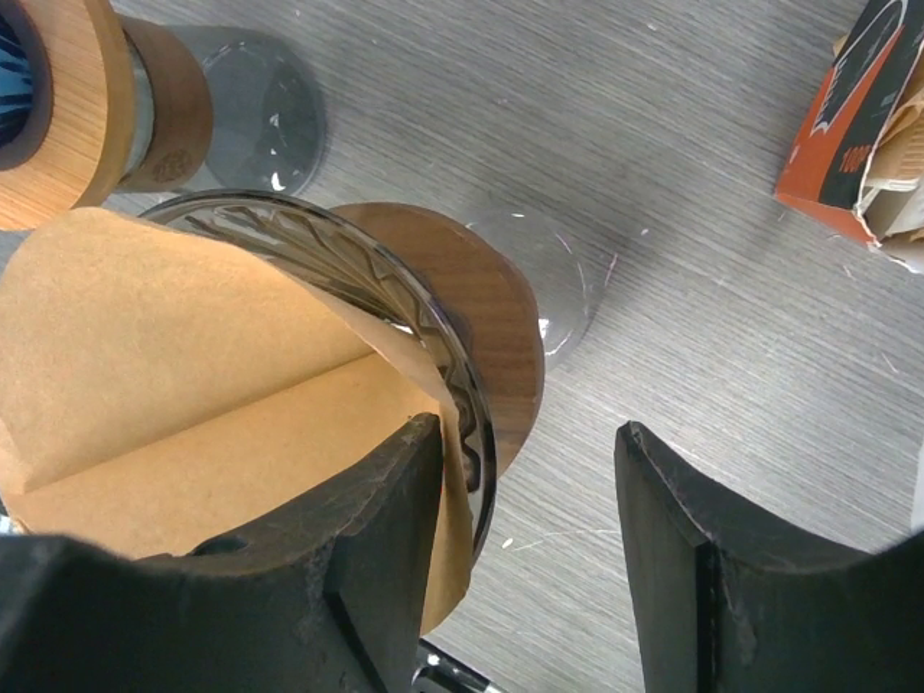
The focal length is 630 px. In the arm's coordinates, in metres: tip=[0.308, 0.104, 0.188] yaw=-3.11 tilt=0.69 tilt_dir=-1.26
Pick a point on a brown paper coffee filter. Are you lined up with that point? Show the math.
Brown paper coffee filter: at (192, 386)
Going straight down, the gripper lands at: (526, 429)
Error right in the image ≈ -0.080 m
Error up in the image ≈ 0.011 m
Image right, in the arm's axes = (cos(yaw), sin(yaw)) = (cos(-3.11), sin(-3.11)) = (-1.000, -0.032)
Image up, in the arm's axes = (-sin(yaw), cos(yaw)) = (0.032, -1.000)
Move = error right · image right + error up · image up = -0.080 · (-1.000, -0.032) + 0.011 · (0.032, -1.000) = (0.080, -0.008) m
New position = tip + move = (0.308, 0.104) + (0.080, -0.008) = (0.388, 0.096) m
Length of the move = √(0.080² + (-0.008)²) = 0.080 m
Lined up (within 0.02 m)? 0.080 ≥ 0.02, so no
